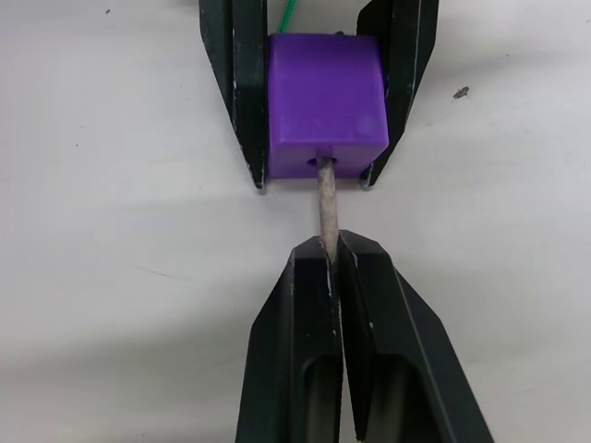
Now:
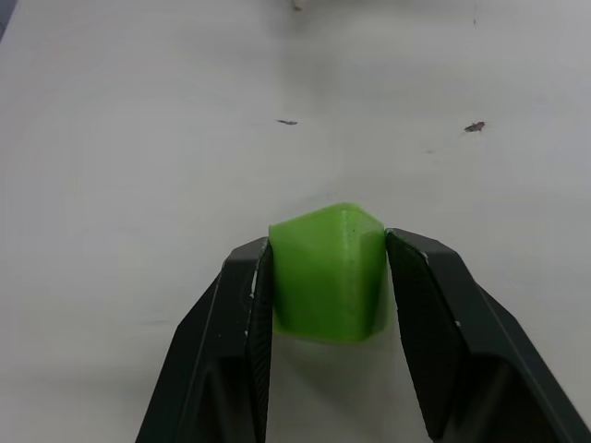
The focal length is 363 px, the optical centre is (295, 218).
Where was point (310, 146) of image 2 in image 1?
hidden
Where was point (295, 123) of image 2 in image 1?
hidden
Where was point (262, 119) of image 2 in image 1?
hidden
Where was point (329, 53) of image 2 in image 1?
hidden
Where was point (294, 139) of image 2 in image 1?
hidden
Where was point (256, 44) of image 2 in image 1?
hidden
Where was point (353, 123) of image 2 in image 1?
hidden
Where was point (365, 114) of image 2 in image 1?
hidden
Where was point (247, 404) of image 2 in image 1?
on the gripper
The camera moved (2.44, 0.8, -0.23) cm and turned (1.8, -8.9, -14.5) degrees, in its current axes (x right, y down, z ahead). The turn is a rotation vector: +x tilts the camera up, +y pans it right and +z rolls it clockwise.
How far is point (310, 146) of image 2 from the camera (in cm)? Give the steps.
Match in image 1: hidden, so can't triangulate
Depth ~ 11.6 cm
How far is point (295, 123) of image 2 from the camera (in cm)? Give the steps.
Match in image 1: hidden, so can't triangulate
Depth ~ 11.9 cm
